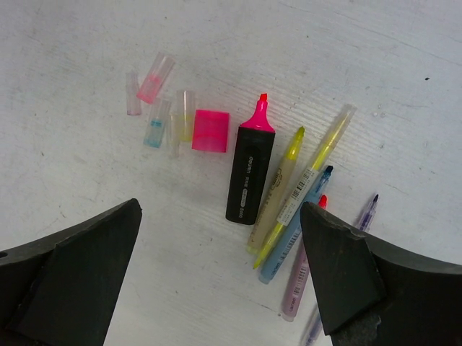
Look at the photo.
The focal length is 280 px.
How far does the black highlighter sit from the gripper fingertips?
(1) 0.028 m
(2) 0.067 m
(3) 0.043 m
(4) 0.104 m
(2)

Give me the fingertip distance to the pink square cap.
(1) 0.009 m
(2) 0.039 m
(3) 0.019 m
(4) 0.081 m
(4)

